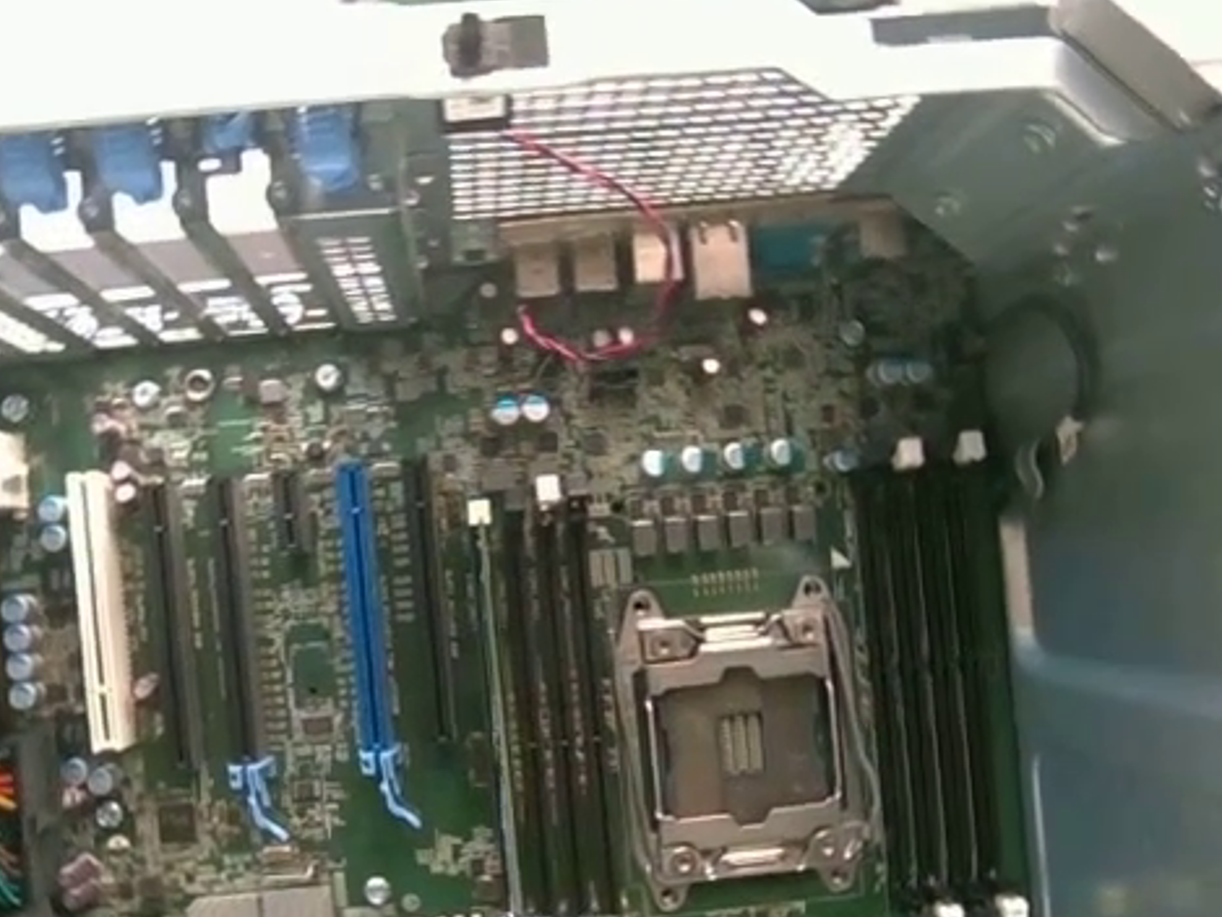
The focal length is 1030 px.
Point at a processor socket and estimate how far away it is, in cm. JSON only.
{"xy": [741, 790], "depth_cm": 33.3}
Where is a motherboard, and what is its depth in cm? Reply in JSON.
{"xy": [418, 636], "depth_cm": 33.3}
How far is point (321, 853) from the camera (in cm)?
33.1
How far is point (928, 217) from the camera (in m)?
0.284
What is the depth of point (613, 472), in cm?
33.6
